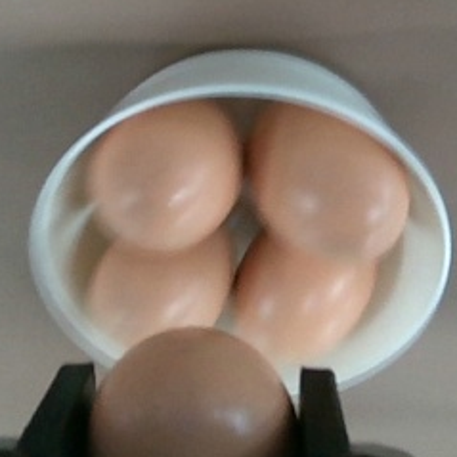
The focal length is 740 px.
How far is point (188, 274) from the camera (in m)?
0.220
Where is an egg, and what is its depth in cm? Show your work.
Location: (165, 165)
Edge pixels: (93, 203), (240, 154)
Size in pixels = sqrt((240 - 93)^2 + (203 - 154)^2) = 155 px
Physical size: about 4.2 cm
Depth = focal length * physical size / size in pixels = 740 * 4.2 / 155 = 20.1 cm
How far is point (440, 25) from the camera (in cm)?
22.4
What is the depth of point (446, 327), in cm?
29.5
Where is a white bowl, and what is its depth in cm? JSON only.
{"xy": [241, 79], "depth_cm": 19.9}
